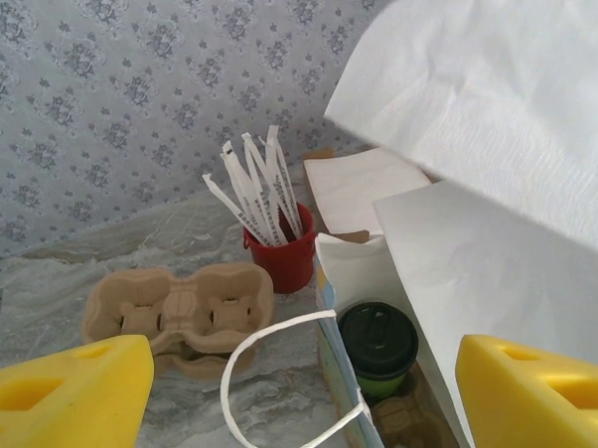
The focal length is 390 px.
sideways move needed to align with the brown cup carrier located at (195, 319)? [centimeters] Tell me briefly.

About 12.2 centimetres to the left, I think.

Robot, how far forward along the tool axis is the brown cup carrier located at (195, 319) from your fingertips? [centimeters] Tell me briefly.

Around 27.8 centimetres forward.

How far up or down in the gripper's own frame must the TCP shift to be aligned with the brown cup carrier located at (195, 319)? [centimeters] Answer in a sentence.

Shift 23.3 centimetres down.

